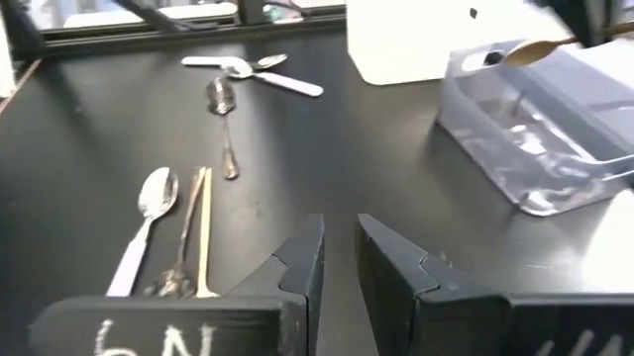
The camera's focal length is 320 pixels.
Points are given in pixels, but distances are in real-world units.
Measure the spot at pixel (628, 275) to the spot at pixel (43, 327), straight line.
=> 14.8 inches
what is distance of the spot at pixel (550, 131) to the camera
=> 15.0 inches
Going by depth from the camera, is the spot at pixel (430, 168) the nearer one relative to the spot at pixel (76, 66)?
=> Yes
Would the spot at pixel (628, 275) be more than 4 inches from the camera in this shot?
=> Yes
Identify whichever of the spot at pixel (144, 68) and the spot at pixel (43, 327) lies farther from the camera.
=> The spot at pixel (144, 68)
